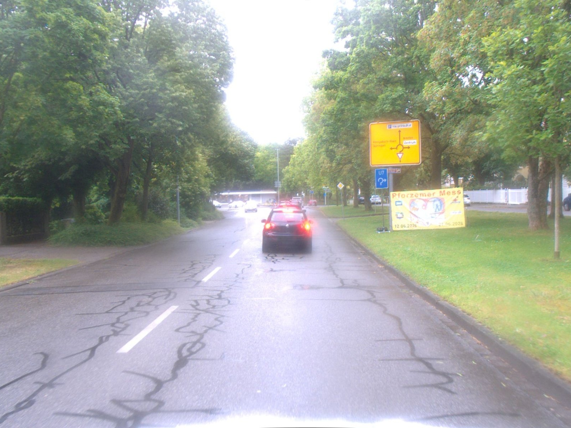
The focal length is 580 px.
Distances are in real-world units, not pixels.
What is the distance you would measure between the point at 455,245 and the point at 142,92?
38.9ft

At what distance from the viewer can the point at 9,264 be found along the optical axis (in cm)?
1719

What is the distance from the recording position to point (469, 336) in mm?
7190

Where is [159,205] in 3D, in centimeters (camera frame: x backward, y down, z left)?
(-3796, -54, 825)

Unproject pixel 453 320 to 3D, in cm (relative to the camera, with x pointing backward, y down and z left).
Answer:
(-809, 144, -237)

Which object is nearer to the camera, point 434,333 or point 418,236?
point 434,333

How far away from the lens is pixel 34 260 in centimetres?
1875

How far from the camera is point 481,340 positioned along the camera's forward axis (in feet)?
23.0

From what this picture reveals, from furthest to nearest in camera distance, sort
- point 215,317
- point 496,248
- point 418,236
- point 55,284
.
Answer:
point 418,236 > point 496,248 > point 55,284 > point 215,317

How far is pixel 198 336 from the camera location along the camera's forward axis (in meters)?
7.06

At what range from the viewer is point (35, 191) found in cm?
2802

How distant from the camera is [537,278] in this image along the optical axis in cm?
1032

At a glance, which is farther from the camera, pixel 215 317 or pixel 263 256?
pixel 263 256

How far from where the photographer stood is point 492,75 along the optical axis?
12769 mm

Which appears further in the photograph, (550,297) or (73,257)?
(73,257)

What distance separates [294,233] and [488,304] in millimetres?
11461

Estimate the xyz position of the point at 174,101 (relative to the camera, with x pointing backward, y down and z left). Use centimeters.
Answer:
(-2084, -386, 399)

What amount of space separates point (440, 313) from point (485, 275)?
301 centimetres

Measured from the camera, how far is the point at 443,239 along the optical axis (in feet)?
66.8

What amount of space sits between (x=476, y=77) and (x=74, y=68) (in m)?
12.0

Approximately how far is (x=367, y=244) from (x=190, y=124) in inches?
305

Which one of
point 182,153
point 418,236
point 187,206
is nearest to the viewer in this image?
point 418,236

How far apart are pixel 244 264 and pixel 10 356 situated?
32.0 feet
